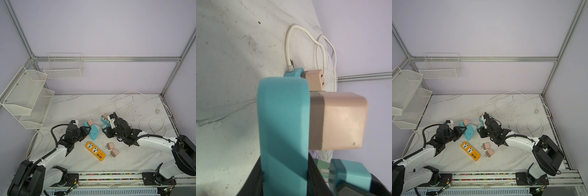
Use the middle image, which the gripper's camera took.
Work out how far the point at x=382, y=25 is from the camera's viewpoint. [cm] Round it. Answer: It's 49 centimeters away.
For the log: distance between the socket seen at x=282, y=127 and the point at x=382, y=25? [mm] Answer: approx 648 millimeters
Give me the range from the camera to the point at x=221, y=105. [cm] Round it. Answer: I'd estimate 13 centimeters.
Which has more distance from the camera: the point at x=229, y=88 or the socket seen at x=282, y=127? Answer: The more distant is the point at x=229, y=88.
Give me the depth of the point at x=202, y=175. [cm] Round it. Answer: Looks like 12 centimeters.
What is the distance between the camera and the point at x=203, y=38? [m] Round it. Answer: The depth is 0.12 meters.
